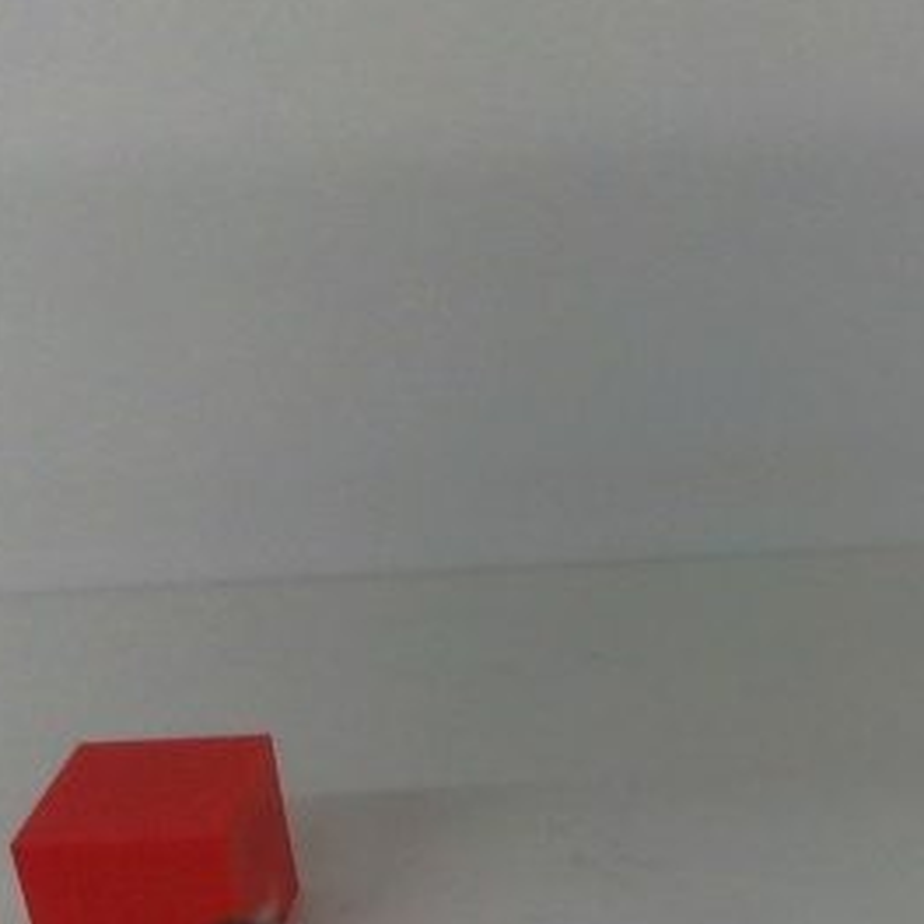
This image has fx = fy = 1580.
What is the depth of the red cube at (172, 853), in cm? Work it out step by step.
Actual size ≈ 6.4 cm
Opposite edges: (26, 892), (283, 824)
Size in the image = √((283 - 26)² + (892 - 824)²) = 266 px
Depth = focal length · actual size / size in the image = 1580 · 6.4 / 266 = 38.0 cm
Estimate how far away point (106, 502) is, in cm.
63.3
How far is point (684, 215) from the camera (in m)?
0.595
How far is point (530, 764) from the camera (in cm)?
51.0
